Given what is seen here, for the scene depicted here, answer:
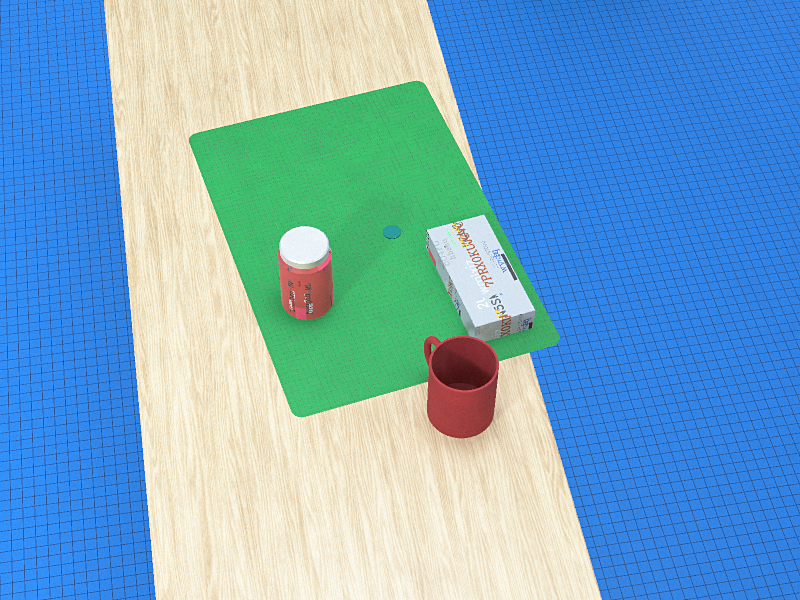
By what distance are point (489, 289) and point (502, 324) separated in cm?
5.5

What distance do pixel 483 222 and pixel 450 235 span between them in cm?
5.4

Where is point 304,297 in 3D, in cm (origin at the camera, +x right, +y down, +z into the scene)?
(-12.9, -0.3, 201.8)

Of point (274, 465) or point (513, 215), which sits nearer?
point (274, 465)

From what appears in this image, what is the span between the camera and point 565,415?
9.006 ft

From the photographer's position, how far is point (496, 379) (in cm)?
188.9

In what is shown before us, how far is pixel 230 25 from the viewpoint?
8.016 feet

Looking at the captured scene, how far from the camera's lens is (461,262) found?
207.8cm

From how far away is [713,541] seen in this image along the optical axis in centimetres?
258.3

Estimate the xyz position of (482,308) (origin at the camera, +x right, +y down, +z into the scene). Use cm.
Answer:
(11.2, 1.2, 202.7)

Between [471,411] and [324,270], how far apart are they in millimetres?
279

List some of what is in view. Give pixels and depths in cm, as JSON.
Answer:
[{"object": "jar", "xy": [305, 273], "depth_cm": 197.9}, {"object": "box", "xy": [480, 279], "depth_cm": 205.9}]

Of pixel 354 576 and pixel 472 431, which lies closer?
pixel 354 576

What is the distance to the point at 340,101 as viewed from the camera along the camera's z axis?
7.659 ft

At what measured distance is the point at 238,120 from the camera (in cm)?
230.6

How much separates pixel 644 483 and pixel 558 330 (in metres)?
0.36

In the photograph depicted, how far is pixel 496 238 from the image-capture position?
82.93 inches

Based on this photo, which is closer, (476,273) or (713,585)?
(476,273)
